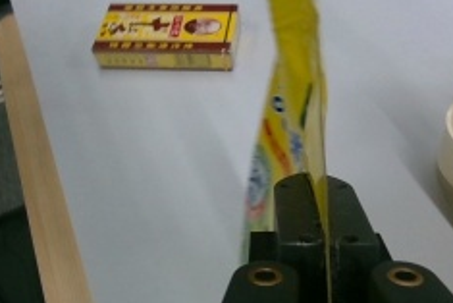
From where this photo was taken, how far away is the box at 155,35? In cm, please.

Approx. 35.6 centimeters

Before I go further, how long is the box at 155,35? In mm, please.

Approx. 121 millimeters

